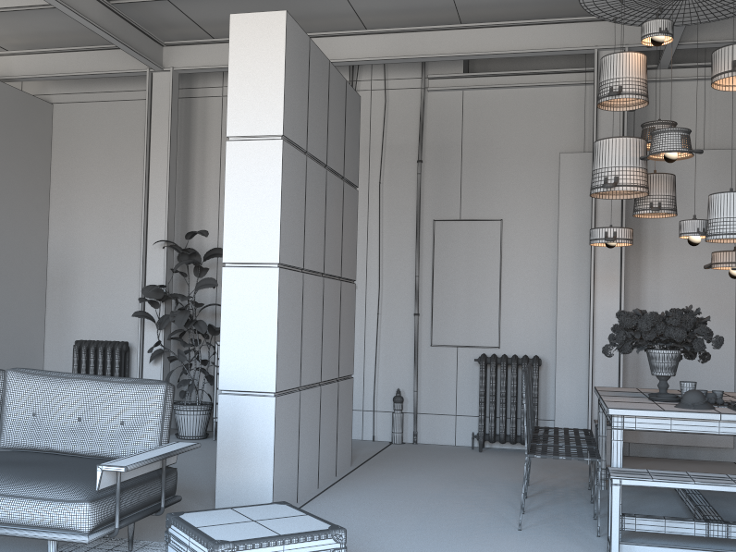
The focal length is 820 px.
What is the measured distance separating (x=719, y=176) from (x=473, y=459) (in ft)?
11.8

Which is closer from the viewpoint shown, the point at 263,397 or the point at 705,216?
the point at 263,397

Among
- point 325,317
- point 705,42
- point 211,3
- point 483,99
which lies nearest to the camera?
point 325,317

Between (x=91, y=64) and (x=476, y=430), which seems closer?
(x=476, y=430)

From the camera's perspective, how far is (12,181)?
907 cm

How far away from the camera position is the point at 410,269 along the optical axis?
8699mm

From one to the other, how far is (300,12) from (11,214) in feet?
12.7

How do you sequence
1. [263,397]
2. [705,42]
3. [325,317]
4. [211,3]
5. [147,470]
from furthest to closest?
[211,3]
[705,42]
[325,317]
[263,397]
[147,470]

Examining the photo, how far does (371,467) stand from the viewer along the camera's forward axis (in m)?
7.07

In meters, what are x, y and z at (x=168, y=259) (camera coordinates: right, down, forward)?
(-2.09, -0.17, 8.61)

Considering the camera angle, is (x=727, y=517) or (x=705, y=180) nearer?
(x=727, y=517)

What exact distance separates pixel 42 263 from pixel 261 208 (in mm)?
5352

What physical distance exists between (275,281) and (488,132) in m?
4.15

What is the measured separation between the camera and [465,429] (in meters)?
8.46

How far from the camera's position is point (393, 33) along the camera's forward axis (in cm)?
824

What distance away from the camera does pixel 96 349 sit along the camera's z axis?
919 cm

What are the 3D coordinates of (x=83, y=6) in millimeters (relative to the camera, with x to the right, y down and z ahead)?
(-2525, -2387, 7336)

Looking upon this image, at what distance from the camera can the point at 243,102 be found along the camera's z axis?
5.33 meters

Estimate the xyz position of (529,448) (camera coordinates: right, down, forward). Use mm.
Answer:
(1015, 1087, 5133)

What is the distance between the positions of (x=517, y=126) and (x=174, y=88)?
11.9 ft

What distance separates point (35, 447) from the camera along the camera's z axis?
4.39 meters

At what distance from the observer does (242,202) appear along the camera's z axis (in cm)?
529

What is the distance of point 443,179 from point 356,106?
1845mm
